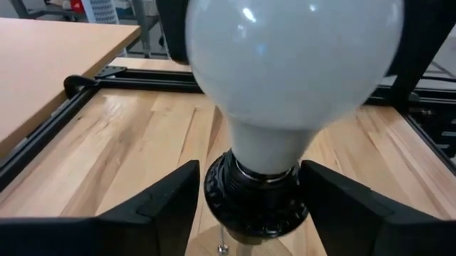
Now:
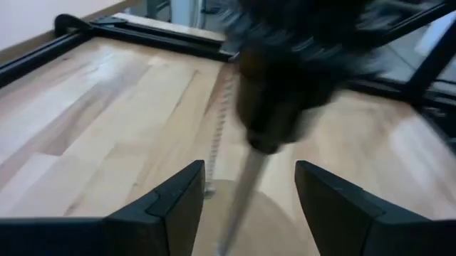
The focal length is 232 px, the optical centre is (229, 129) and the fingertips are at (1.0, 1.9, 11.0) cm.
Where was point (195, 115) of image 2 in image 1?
[199, 157]
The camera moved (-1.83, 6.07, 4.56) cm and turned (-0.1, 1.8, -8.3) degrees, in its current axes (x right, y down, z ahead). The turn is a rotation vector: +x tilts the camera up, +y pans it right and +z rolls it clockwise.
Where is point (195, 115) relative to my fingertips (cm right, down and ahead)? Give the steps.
In image 1: (199, 157)
Lens distortion: small
Corrected for the turn = (199, 157) rotated by (0.1, -1.8, 8.3) degrees = (188, 152)
Parallax in y = 152 − 115 = 37 px
Pixels from centre = 152 − 129 = 23 px
Depth = (focal length × move down − pixels from centre × move ahead) ÷ parallax = (232 × 6.07 − 23 × 4.56) ÷ 37 = (1408.24 − 104.88) ÷ 37 = 1303.36 ÷ 37 = 35.2 cm
Right of the camera = (x − centre x) × depth ÷ focal length = (195 − 229) × 35.2 ÷ 232 = -5.2 cm
Down from the camera = (y − centre y) × depth ÷ focal length = (115 − 129) × 35.2 ÷ 232 = -2.1 cm
From the fingertips = (right, down, depth) − fingertips = (-5.2, -2.1, 35.2) − (1.0, 1.9, 11.0) = (-6.2, -4.0, 24.2) cm
Between the fingers? no
